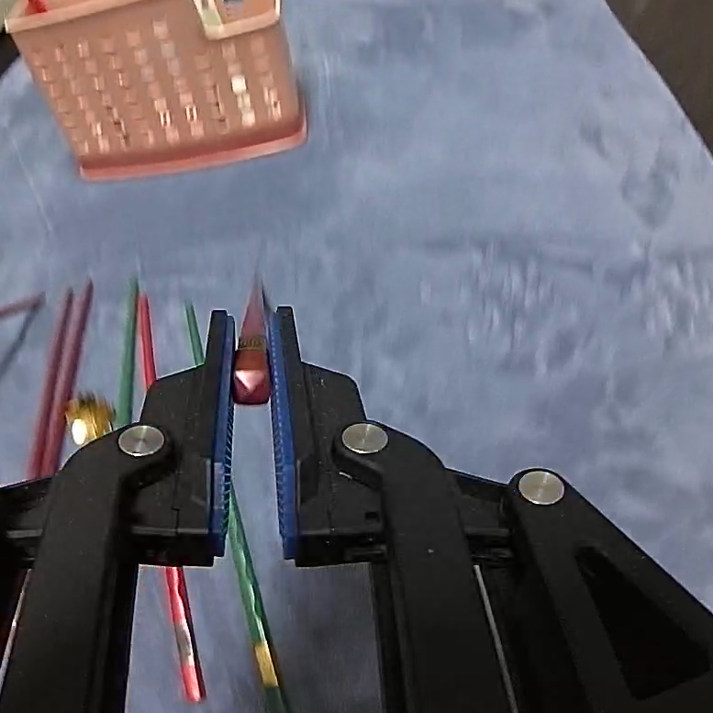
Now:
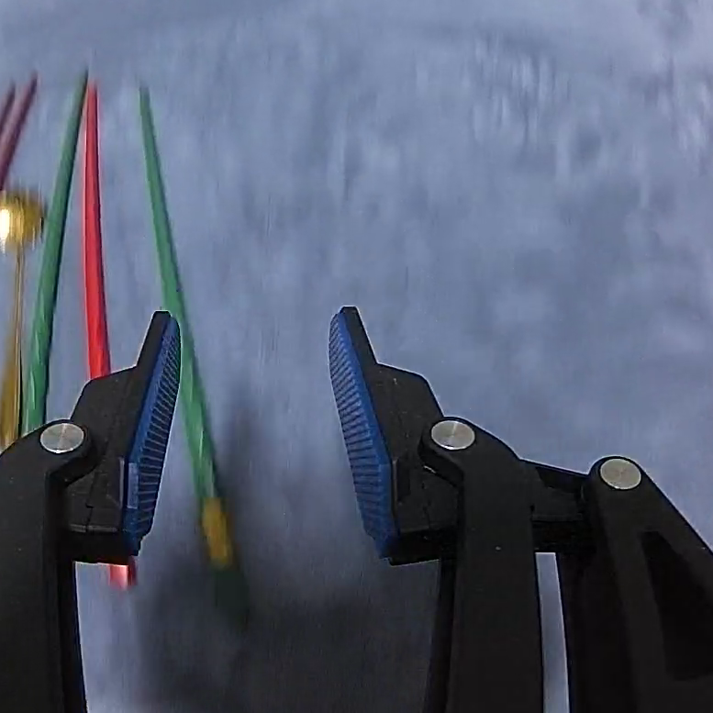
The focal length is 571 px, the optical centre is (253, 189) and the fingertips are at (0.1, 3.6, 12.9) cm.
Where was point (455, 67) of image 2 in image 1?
[454, 280]
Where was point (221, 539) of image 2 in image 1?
[269, 667]
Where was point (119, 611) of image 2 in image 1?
out of view
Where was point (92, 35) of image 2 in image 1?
[138, 243]
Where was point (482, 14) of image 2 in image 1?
[480, 220]
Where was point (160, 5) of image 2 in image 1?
[196, 213]
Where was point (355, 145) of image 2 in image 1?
[369, 363]
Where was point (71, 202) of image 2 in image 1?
[134, 407]
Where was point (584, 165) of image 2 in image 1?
[560, 364]
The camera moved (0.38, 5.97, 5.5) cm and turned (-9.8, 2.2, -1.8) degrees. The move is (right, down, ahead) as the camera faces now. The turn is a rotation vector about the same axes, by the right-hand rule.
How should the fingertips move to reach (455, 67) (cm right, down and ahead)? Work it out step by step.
Same point in image 1: (454, 280)
Lens distortion: too large to triangulate
Depth by eye ~ 25.9 cm
Right of the camera ~ 9.7 cm
Down from the camera ~ -5.9 cm
Offset = (right, down, depth) - fingertips = (9.7, -5.9, 25.9) - (0.1, 3.6, 12.9) = (9.6, -9.5, 13.0) cm
Is that point where the fingertips would close? no
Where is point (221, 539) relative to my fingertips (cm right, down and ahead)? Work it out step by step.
Same point in image 1: (269, 667)
Lens distortion: too large to triangulate
Depth by eye ~ 15.6 cm
Right of the camera ~ -1.0 cm
Down from the camera ~ 11.1 cm
Offset = (right, down, depth) - fingertips = (-1.0, 11.1, 15.6) - (0.1, 3.6, 12.9) = (-1.1, 7.5, 2.7) cm
Is that point where the fingertips would close? no
